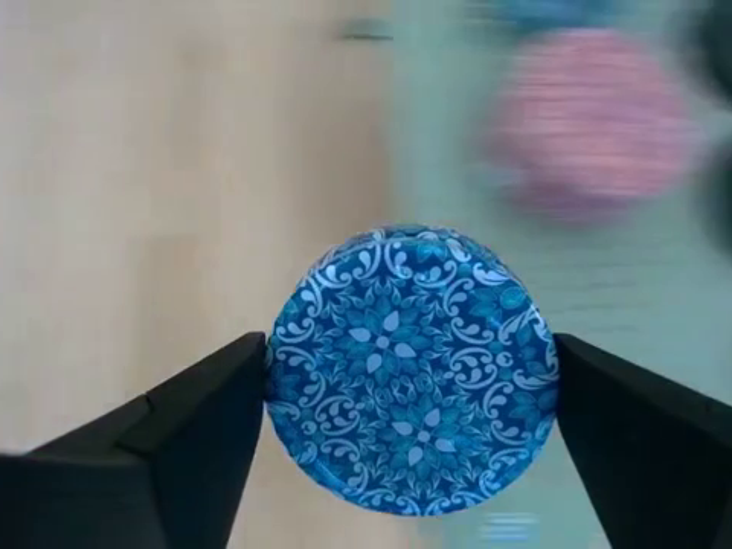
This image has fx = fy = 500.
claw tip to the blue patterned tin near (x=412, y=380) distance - 1.2 cm.
